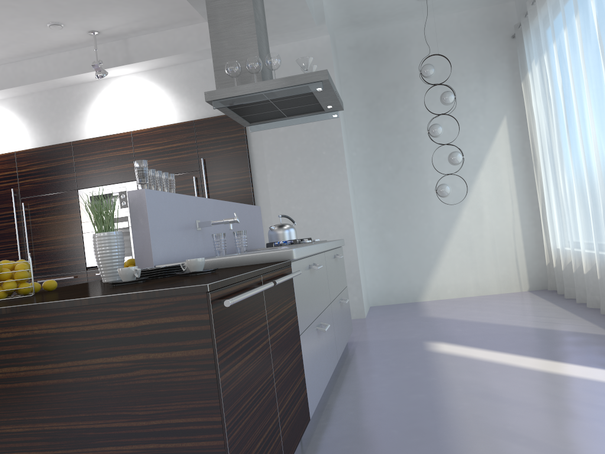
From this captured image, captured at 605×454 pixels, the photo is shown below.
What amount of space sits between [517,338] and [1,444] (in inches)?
138

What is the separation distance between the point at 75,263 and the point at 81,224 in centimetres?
49

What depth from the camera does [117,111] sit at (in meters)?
6.39

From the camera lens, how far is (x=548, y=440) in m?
2.15

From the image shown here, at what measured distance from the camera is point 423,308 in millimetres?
5964

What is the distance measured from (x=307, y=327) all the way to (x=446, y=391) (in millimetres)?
916

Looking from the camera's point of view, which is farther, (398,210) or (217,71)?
(398,210)

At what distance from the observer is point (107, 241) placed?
8.39 ft

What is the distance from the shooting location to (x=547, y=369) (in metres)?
3.12

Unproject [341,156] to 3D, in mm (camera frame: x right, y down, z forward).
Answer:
(441, -785, 5876)

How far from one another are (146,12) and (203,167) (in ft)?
5.69

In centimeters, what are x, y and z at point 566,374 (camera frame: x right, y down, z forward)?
(150, 84, 298)

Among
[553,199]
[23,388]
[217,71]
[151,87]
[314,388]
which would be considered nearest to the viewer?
[23,388]

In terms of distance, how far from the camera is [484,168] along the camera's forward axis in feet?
21.0

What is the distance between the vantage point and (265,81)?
372cm

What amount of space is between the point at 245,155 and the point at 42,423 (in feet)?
15.4

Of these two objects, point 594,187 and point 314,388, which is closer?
point 314,388

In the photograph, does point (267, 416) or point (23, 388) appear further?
point (267, 416)

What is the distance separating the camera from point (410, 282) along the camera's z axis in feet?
21.6

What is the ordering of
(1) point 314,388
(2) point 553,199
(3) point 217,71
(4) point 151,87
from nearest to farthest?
(1) point 314,388
(3) point 217,71
(2) point 553,199
(4) point 151,87

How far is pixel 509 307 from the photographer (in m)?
5.35

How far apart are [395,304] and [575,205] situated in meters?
2.47

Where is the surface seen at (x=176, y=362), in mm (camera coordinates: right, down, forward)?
(-351, 377, 1459)
